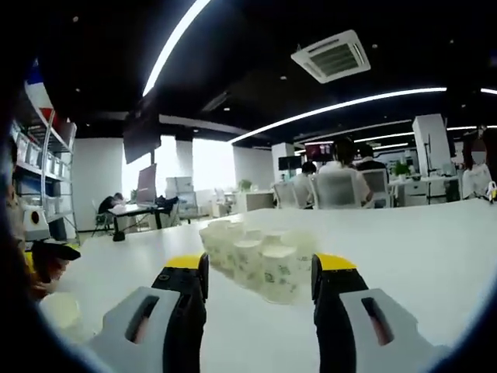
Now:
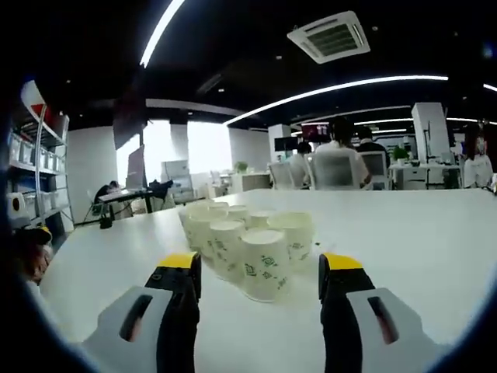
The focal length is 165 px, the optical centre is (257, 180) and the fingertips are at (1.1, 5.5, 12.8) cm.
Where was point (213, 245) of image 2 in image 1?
[235, 259]
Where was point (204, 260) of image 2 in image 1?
[224, 271]
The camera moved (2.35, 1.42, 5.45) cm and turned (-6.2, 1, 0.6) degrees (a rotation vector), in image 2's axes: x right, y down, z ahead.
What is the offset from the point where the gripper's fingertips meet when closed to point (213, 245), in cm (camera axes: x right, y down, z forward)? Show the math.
Match in image 1: (235, 259)
Lens distortion: too large to triangulate
Estimated depth ≈ 21.4 cm
Right of the camera ≈ -6.3 cm
Down from the camera ≈ 9.1 cm
From the fingertips = (right, down, depth) - fingertips = (-6.3, 9.1, 21.4) - (1.1, 5.5, 12.8) = (-7.4, 3.6, 8.6) cm
Between the fingers? no
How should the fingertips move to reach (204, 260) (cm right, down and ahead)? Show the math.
Match in image 1: (224, 271)
Lens distortion: too large to triangulate
Estimated depth ≈ 27.0 cm
Right of the camera ≈ -9.9 cm
Down from the camera ≈ 15.0 cm
From the fingertips = (right, down, depth) - fingertips = (-9.9, 15.0, 27.0) - (1.1, 5.5, 12.8) = (-11.0, 9.5, 14.2) cm
Between the fingers? no
